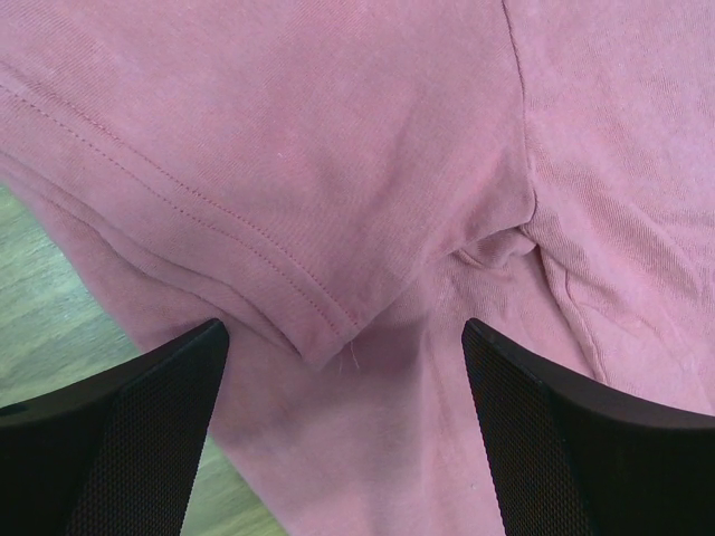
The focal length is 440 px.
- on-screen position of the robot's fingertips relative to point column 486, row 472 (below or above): above
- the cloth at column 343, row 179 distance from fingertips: 2.0 in
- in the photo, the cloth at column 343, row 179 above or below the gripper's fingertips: above
